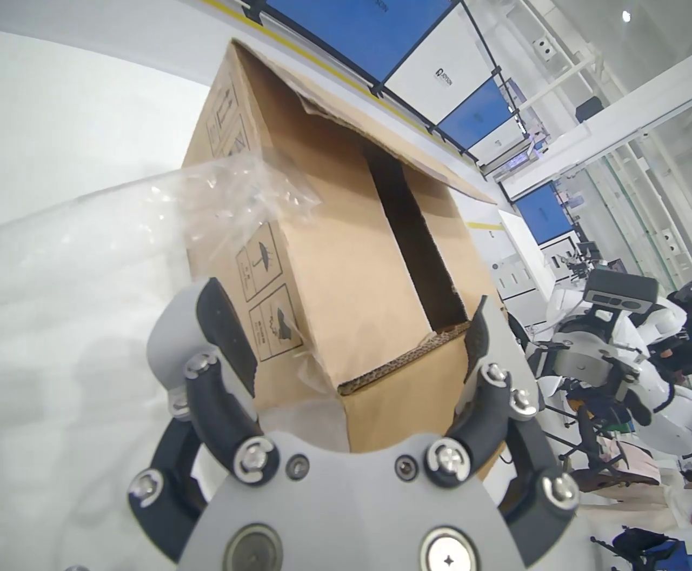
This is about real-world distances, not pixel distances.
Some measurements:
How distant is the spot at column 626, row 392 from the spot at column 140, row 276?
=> 49.8 centimetres.
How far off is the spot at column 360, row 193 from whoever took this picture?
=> 19.4 centimetres.
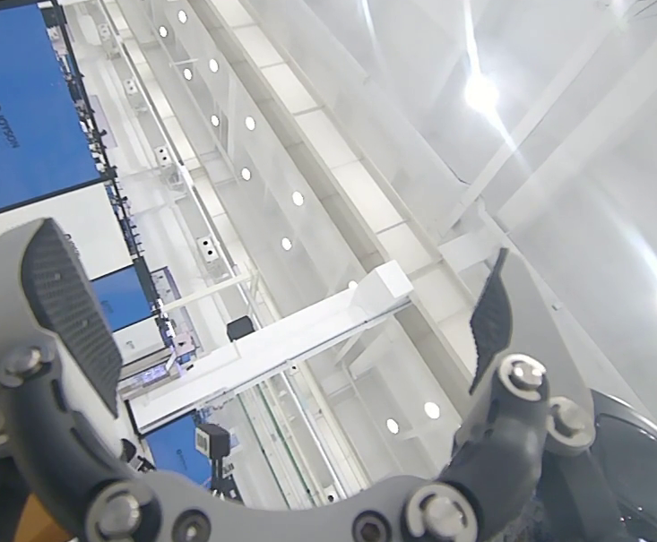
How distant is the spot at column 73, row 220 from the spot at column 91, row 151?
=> 76.4 centimetres.
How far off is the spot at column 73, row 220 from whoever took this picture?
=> 329.6 centimetres.
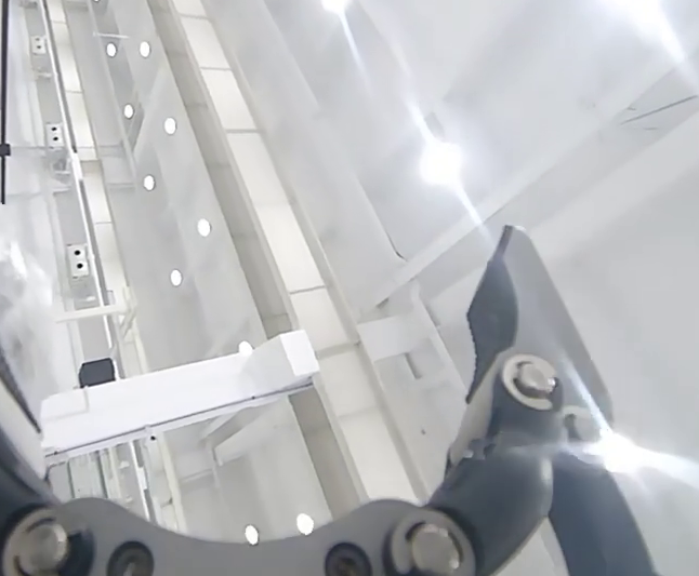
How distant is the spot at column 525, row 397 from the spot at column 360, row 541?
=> 3.6 centimetres.
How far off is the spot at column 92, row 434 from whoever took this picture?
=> 489.8 centimetres.
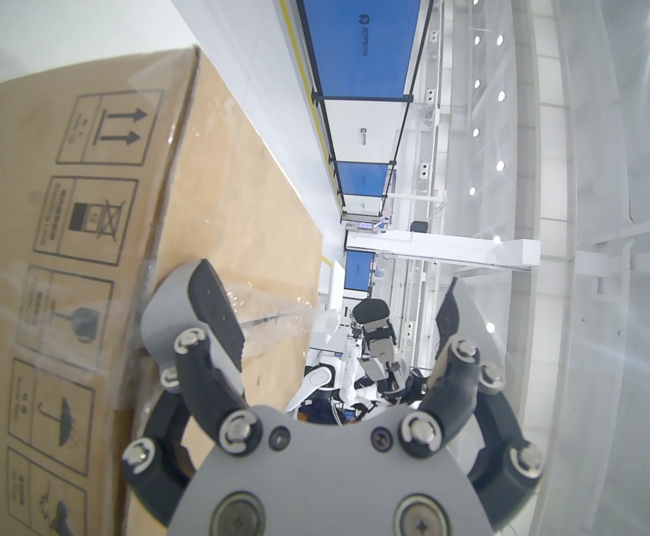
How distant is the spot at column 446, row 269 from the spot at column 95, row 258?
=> 710.7 centimetres.
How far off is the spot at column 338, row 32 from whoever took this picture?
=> 197.9 centimetres.
